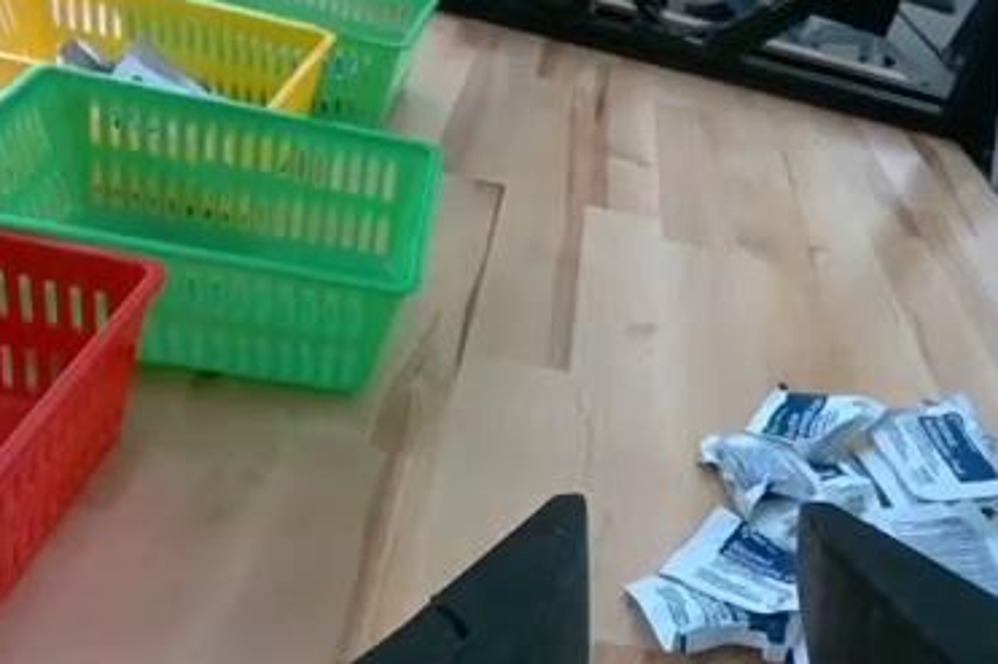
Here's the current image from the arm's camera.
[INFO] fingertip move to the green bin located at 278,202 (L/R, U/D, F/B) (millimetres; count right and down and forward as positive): -159, -2, 279
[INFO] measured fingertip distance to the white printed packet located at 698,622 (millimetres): 171
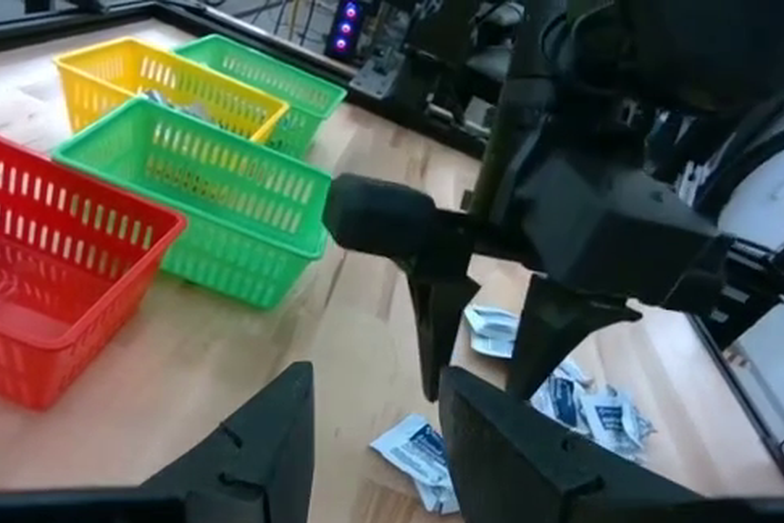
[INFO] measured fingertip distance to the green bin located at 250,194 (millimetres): 307
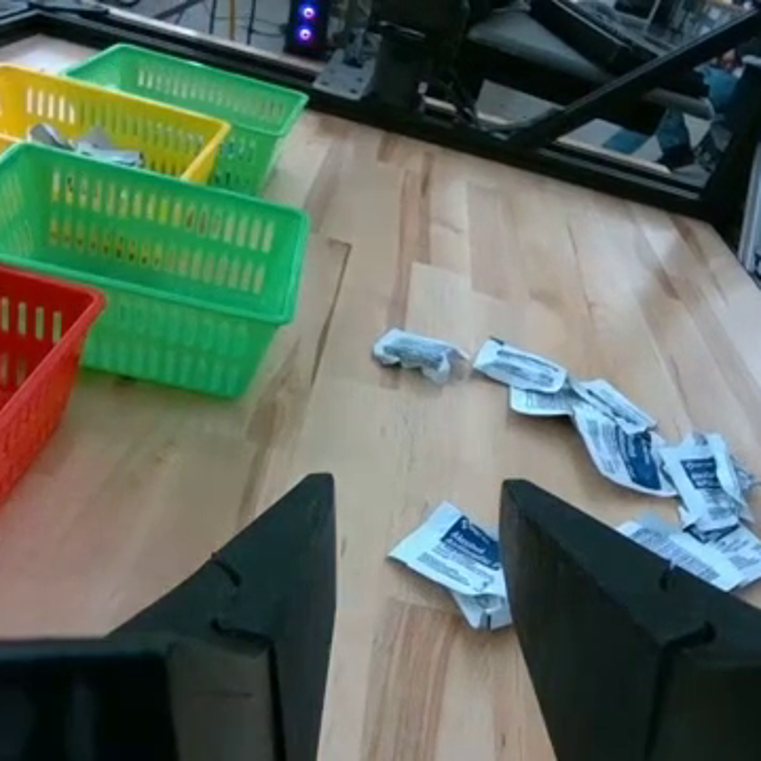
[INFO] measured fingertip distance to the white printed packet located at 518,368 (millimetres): 310
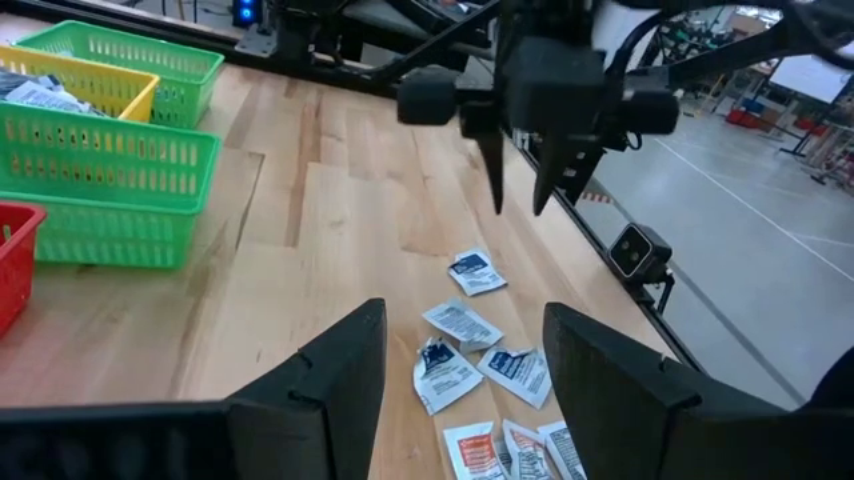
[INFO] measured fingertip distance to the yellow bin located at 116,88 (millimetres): 446
